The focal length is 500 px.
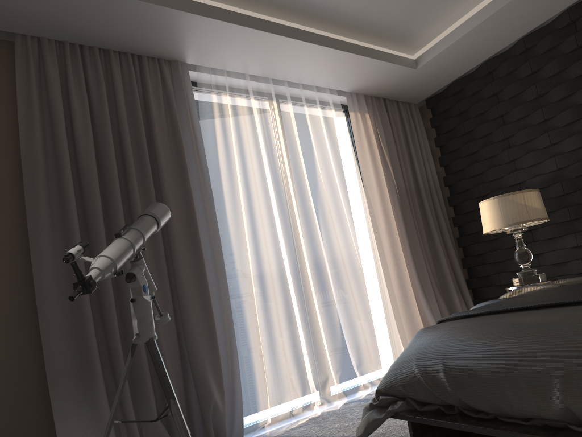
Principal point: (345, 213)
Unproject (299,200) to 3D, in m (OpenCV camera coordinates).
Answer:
(-0.36, -0.10, 3.84)

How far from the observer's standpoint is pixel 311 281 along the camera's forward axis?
3630mm

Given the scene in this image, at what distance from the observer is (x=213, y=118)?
11.4 feet

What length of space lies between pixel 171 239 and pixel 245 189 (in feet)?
2.47

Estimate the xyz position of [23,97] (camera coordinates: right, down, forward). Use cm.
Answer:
(-175, -63, 271)

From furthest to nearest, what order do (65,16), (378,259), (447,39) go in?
(378,259) > (447,39) > (65,16)

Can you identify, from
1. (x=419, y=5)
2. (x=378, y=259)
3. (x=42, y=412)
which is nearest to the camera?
(x=42, y=412)

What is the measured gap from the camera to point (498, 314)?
1953mm

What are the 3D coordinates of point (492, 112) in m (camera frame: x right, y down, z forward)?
(1.26, -0.86, 4.29)

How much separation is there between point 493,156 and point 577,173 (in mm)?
804

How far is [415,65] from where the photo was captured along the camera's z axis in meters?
4.22

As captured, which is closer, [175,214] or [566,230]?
[175,214]

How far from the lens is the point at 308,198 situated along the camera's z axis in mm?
3819

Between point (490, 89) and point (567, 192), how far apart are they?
44.7 inches

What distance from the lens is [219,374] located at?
9.37 ft

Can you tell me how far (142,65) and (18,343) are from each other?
1772 millimetres

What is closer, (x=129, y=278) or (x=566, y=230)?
(x=129, y=278)

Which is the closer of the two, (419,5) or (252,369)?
(252,369)

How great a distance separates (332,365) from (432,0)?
273 centimetres

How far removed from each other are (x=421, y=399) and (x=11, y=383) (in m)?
1.98

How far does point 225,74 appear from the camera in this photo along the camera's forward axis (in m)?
3.62

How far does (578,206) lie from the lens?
3702 millimetres

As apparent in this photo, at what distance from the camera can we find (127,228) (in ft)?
7.42
